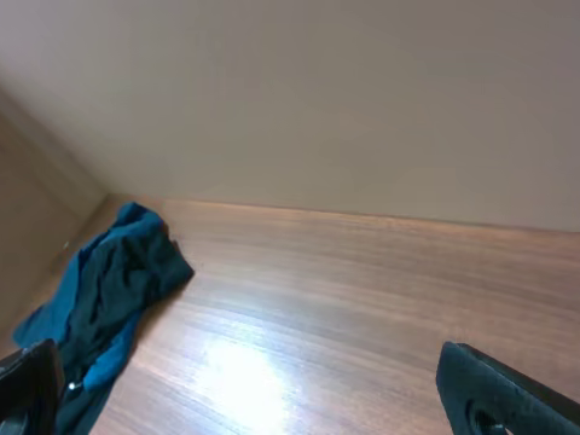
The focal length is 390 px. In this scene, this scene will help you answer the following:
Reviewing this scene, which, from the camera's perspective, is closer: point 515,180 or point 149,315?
point 515,180

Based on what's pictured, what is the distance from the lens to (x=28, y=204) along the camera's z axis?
947 millimetres

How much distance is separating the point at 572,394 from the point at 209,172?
64.1cm

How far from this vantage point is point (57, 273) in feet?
3.152

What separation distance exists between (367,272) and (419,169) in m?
0.175

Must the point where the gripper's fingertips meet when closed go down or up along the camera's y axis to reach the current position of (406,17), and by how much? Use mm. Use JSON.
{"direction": "up", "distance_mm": 227}

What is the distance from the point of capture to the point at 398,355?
0.523 m

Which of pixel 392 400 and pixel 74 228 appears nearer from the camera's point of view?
pixel 392 400

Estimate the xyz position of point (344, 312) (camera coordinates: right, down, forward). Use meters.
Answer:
(0.081, 0.141, 0.593)

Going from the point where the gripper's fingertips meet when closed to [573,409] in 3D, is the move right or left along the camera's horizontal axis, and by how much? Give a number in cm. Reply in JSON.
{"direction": "right", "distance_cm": 5.3}

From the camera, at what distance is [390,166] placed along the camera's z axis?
22.47 inches

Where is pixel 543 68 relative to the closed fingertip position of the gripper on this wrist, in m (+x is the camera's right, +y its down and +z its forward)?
(0.242, -0.173, 0.286)

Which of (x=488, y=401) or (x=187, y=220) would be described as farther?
(x=187, y=220)

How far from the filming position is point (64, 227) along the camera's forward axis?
3.384ft

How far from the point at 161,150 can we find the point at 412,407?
0.635 meters

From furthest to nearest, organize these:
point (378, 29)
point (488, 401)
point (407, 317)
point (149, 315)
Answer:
point (149, 315)
point (407, 317)
point (378, 29)
point (488, 401)

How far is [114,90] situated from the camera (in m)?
0.673

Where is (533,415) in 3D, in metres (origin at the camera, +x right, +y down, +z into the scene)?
(0.040, 0.033, 0.068)

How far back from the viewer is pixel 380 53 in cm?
42.7

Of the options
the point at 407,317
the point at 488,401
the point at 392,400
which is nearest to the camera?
the point at 488,401

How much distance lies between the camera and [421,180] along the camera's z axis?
0.571 metres

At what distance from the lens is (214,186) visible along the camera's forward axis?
32.76 inches

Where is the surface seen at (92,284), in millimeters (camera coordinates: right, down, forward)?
(-385, 131, 733)

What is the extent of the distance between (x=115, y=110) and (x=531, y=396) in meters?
0.798

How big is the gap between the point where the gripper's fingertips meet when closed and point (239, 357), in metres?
0.553

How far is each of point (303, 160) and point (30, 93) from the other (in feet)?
2.079

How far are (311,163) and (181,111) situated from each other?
0.776 feet
